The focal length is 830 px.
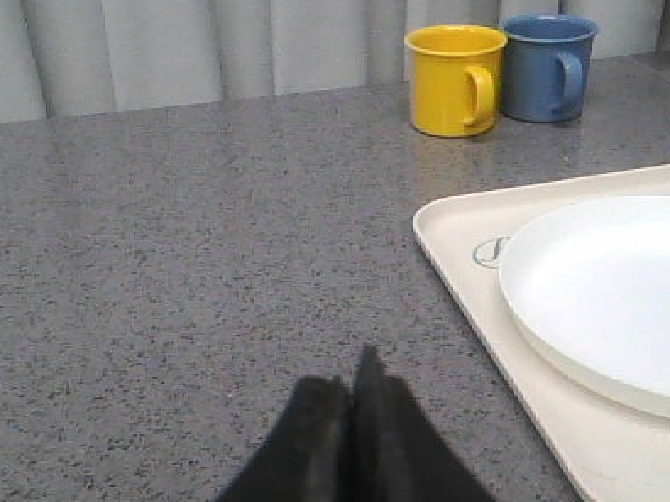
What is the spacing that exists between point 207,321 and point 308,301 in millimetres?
55

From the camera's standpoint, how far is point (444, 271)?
440 millimetres

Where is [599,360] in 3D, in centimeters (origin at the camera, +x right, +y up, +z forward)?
(12.3, -5.1, 38.3)

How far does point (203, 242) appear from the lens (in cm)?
50.5

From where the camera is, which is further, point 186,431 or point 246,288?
point 246,288

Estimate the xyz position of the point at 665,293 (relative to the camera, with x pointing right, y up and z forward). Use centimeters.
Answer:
(17.3, -2.2, 43.0)

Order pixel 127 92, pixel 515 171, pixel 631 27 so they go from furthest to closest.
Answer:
1. pixel 631 27
2. pixel 127 92
3. pixel 515 171

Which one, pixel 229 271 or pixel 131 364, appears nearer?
pixel 131 364

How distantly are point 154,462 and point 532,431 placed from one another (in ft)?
0.52

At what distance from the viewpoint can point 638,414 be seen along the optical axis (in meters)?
0.35

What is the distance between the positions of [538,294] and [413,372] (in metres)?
0.09

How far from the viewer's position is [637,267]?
17.85 inches

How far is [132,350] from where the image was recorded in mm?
411

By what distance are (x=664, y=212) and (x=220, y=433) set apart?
288 millimetres

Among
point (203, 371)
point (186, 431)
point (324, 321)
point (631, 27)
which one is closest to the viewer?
point (186, 431)

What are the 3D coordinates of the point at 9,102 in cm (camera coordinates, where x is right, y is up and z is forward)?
(-26.7, 12.2, 69.2)

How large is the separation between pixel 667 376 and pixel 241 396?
192 millimetres

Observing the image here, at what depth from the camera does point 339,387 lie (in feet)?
0.37

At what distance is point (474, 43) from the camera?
0.65 meters

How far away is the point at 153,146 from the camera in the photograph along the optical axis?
64.8cm

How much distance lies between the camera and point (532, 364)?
38.4cm

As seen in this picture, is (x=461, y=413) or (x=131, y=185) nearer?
(x=461, y=413)

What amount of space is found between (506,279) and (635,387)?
0.10 m
